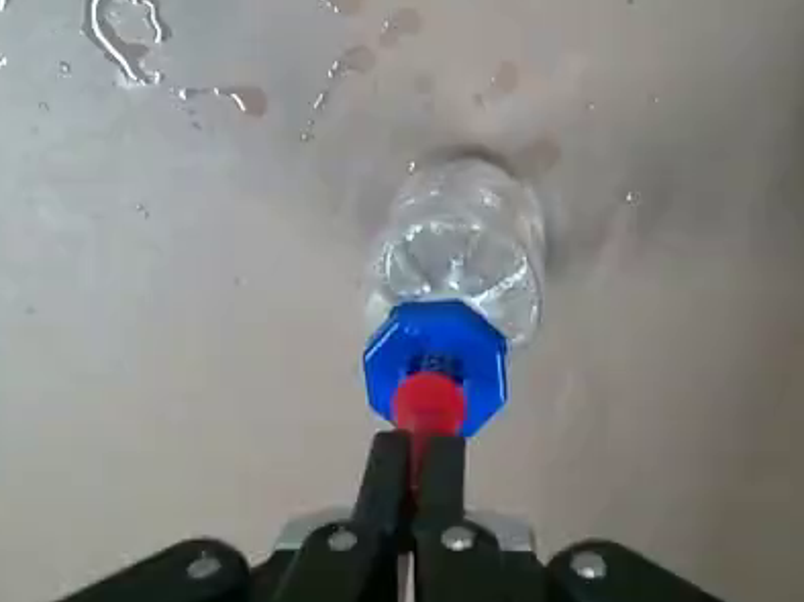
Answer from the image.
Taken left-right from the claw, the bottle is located 0.005 m to the right.
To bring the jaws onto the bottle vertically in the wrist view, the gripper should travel 0.025 m up.
